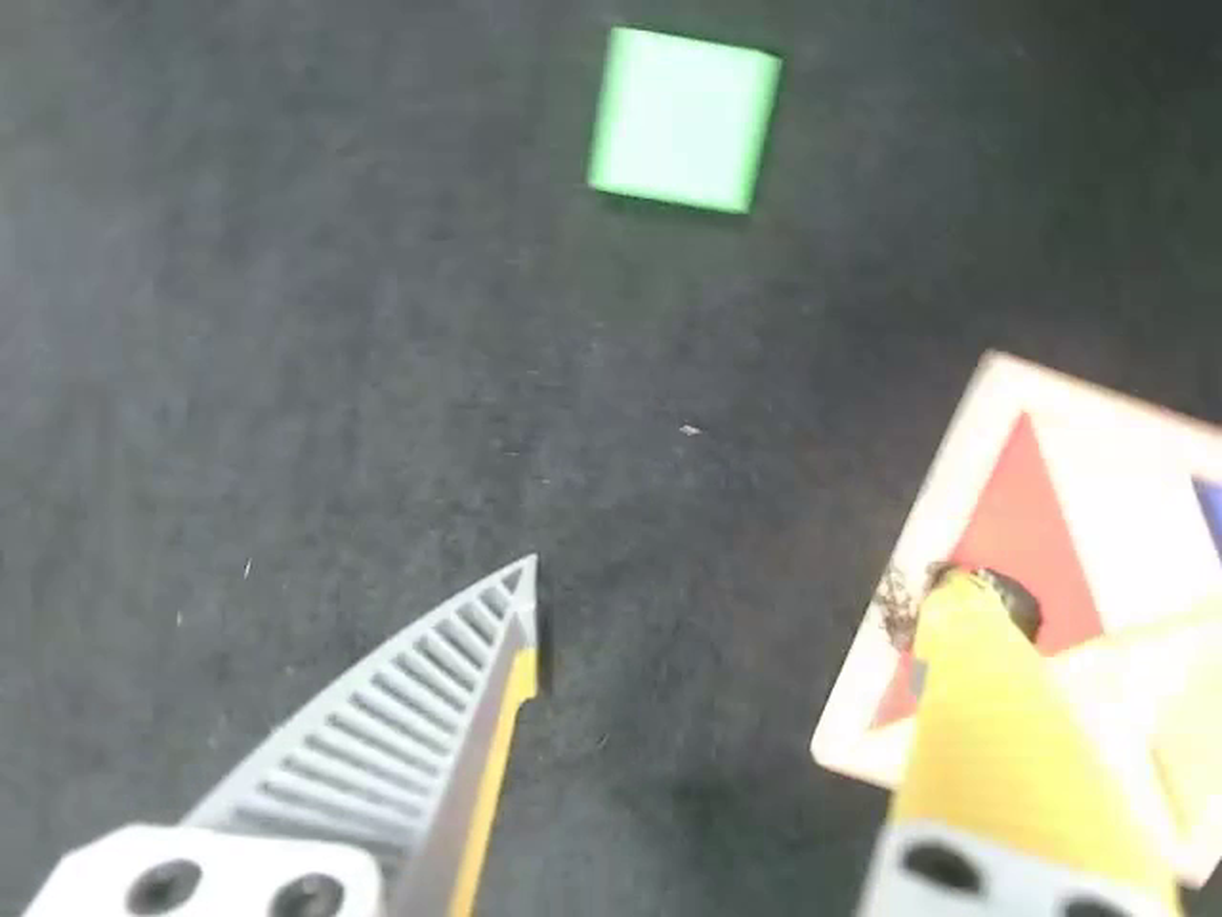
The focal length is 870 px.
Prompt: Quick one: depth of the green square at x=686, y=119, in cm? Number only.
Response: 19.4

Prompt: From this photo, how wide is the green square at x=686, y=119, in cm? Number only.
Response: 3.9

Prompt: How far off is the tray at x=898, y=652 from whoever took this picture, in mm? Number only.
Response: 233

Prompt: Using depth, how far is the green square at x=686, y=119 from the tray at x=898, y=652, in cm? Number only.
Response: 14.7

